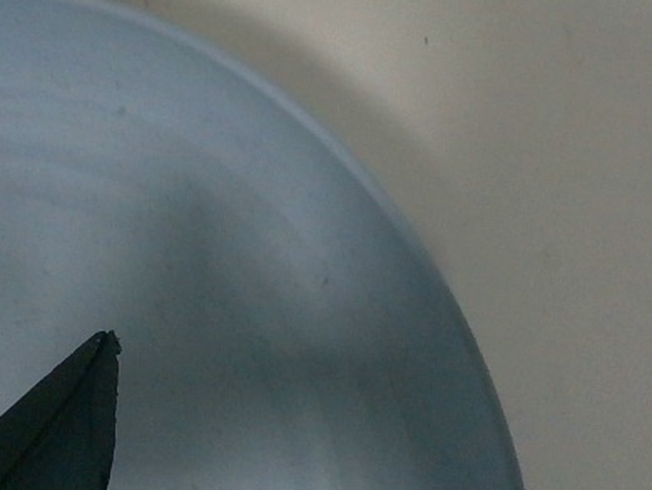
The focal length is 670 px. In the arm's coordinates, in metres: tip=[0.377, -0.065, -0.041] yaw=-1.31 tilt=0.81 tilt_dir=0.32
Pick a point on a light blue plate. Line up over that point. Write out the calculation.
Light blue plate: at (19, 169)
Going straight down, the gripper lands at: (357, 344)
Gap right in the image ≈ -0.072 m
Gap up in the image ≈ 0.035 m
Image right, in the arm's axes = (cos(yaw), sin(yaw)) = (cos(-1.31), sin(-1.31)) = (0.258, -0.966)
Image up, in the arm's axes = (-sin(yaw), cos(yaw)) = (0.966, 0.258)
Move = gap right · image right + gap up · image up = -0.072 · (0.258, -0.966) + 0.035 · (0.966, 0.258) = (0.015, 0.079) m
Target = tip + move = (0.377, -0.065) + (0.015, 0.079) = (0.392, 0.014) m
Distance to move = √(0.015² + 0.079²) = 0.080 m
Lined up to begin with (within 0.02 m)? 0.080 ≥ 0.02, so no
